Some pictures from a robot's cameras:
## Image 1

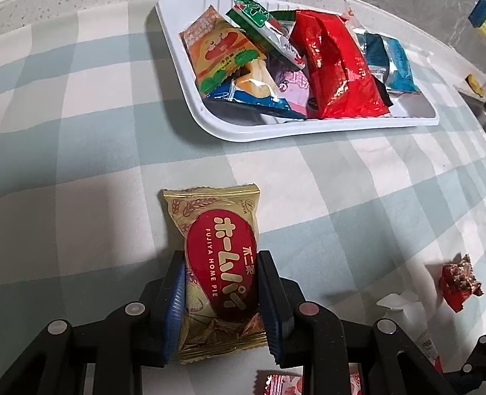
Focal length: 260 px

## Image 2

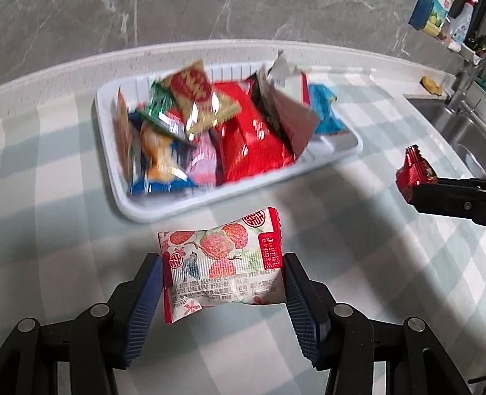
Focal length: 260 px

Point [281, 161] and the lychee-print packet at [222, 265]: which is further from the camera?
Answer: point [281, 161]
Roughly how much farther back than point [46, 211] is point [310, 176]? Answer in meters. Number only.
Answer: 0.09
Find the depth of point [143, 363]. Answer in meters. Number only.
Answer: 0.15
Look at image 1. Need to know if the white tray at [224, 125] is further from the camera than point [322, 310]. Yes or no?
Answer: yes
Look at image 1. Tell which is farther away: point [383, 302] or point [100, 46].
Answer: point [100, 46]
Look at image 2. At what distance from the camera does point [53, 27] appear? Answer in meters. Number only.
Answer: 0.19
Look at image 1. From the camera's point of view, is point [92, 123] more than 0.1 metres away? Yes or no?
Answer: yes
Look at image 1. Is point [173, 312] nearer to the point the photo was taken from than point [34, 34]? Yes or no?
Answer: yes
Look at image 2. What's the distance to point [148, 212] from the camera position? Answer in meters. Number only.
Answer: 0.18
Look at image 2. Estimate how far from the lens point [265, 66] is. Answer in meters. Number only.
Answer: 0.36
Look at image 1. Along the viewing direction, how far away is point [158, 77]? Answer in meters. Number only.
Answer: 0.18
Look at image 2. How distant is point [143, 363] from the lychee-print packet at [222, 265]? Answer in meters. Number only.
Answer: 0.11
